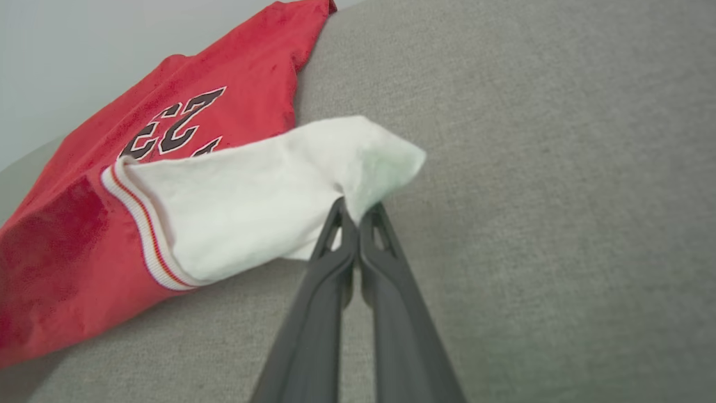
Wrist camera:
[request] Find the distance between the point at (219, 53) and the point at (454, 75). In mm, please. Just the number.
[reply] 278
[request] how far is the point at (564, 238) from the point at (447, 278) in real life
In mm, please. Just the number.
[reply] 51
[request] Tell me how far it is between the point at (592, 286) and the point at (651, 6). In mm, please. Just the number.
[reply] 180
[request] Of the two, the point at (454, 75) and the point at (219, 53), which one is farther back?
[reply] point at (219, 53)
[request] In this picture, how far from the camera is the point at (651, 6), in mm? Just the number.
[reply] 189
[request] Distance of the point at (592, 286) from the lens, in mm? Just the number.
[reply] 130
